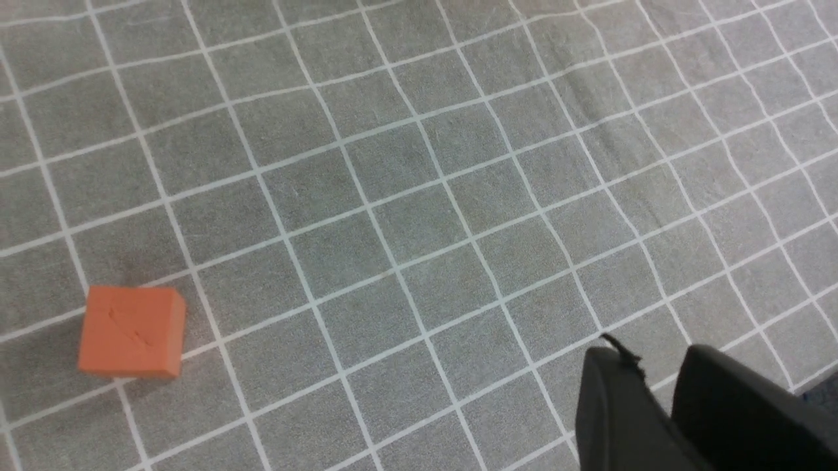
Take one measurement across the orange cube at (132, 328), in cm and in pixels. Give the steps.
Real size ~ 3.8 cm
Endpoints: (131, 377), (134, 287)
Apparent size = sqrt((134 - 131)**2 + (377 - 287)**2) = 90 px
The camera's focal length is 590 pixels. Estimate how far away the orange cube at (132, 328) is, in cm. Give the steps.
Depth = focal length * real size / apparent size = 590 * 3.8 / 90 = 24.9 cm
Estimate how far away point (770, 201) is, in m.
0.39
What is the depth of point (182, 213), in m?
0.30
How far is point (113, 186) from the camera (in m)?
0.30
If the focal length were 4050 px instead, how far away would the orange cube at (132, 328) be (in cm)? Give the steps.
Depth = focal length * real size / apparent size = 4050 * 3.8 / 90 = 171.0 cm
